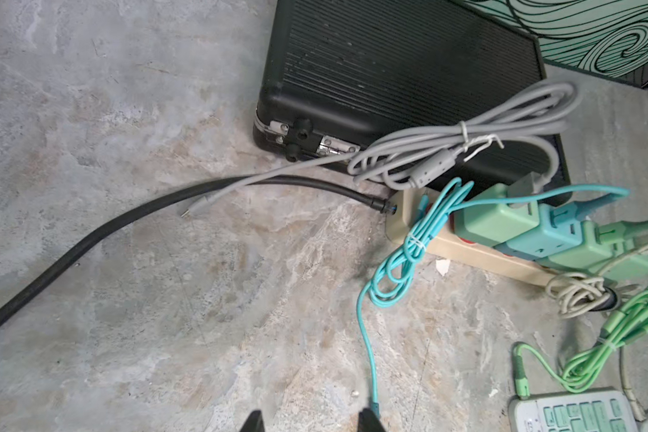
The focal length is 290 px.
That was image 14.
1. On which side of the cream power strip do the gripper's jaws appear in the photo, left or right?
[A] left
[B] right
[A]
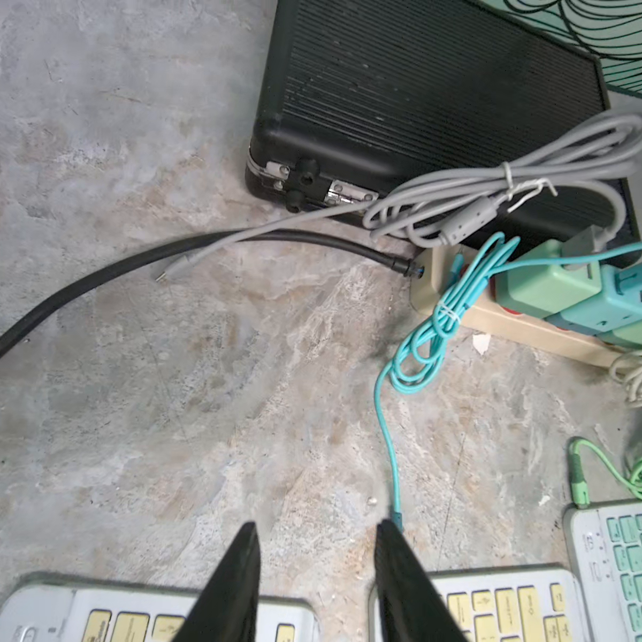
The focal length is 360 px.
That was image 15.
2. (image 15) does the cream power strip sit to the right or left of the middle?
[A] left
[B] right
[B]
